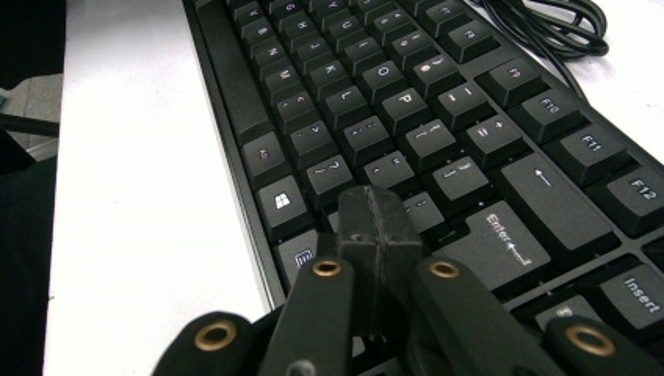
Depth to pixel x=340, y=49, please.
6.2 inches
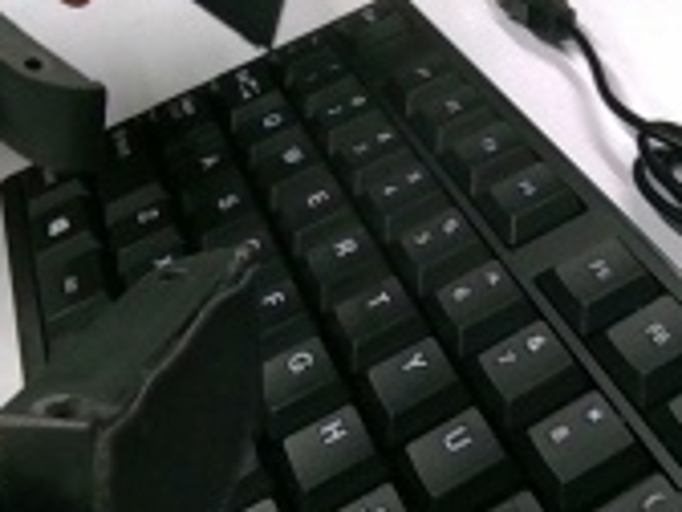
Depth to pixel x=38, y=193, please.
9.8 inches
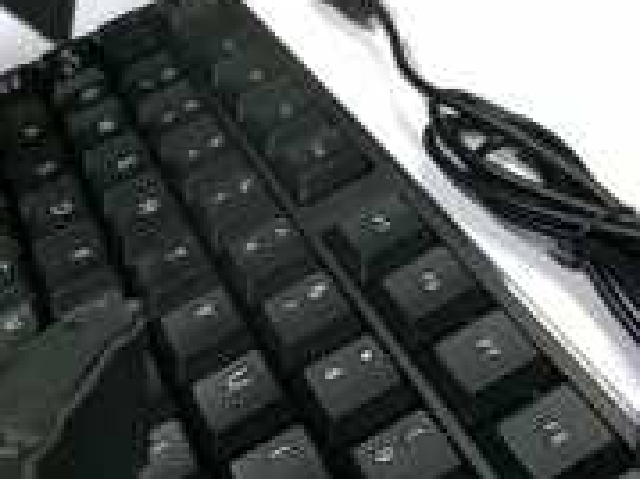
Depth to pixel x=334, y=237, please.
6.4 inches
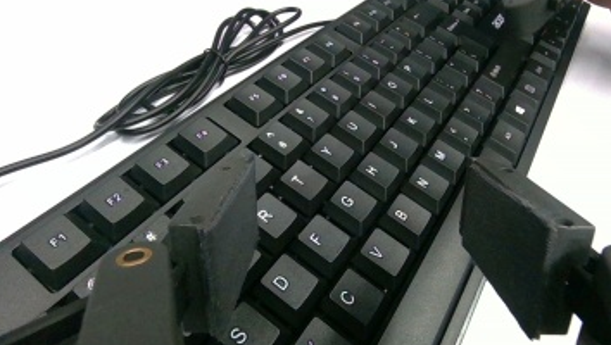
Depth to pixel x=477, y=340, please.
5.2 inches
